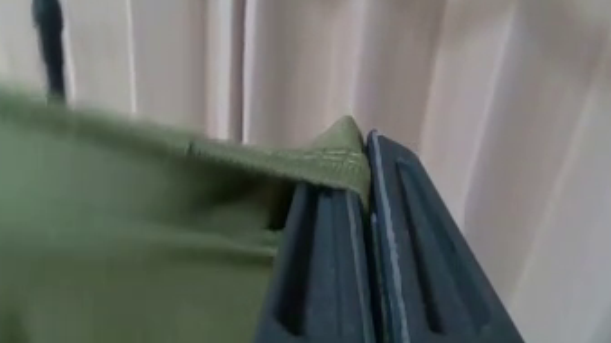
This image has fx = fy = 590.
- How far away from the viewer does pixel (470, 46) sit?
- approx. 64.8 centimetres
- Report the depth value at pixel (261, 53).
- approx. 76.4 centimetres
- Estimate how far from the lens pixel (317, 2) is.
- approx. 69.0 centimetres
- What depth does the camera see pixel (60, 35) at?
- approx. 86.7 centimetres
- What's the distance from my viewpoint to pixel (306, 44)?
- approx. 72.4 centimetres
